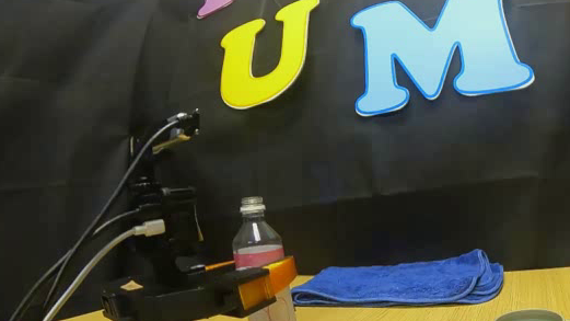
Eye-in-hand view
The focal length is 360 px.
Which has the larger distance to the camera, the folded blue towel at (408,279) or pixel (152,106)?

Pixel (152,106)

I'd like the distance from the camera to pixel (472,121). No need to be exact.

56 centimeters

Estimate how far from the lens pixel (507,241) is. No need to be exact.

50 centimeters

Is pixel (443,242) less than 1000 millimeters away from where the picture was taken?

Yes

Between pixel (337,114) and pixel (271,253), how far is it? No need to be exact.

43 centimeters

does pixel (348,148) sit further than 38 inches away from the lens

No

